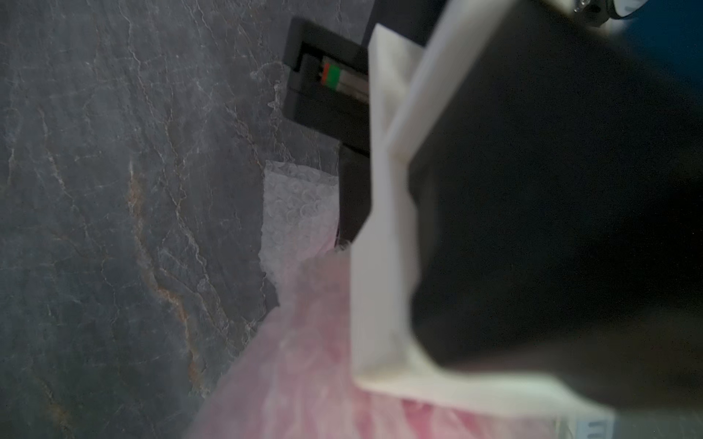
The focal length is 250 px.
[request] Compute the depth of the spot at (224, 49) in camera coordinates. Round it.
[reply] Approximately 8 inches.
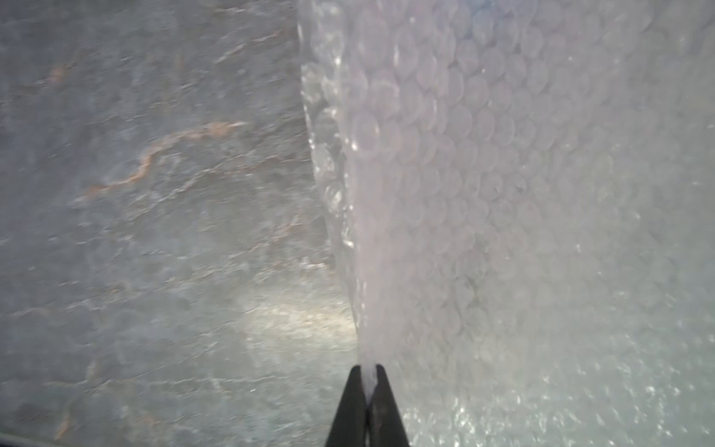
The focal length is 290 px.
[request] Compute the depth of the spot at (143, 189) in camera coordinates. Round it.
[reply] Approximately 10 inches.
